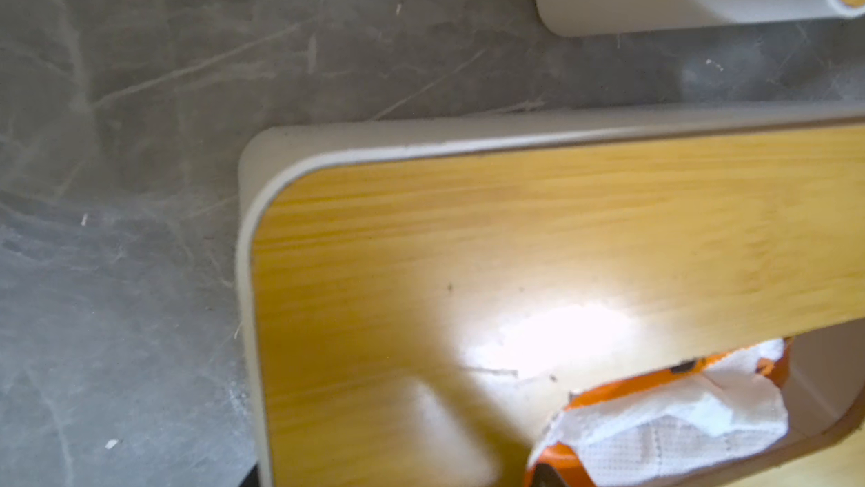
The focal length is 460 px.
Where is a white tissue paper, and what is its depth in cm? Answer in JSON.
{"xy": [710, 419], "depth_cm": 11.9}
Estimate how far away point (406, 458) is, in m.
0.086
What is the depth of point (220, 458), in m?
0.172
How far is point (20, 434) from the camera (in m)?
0.146
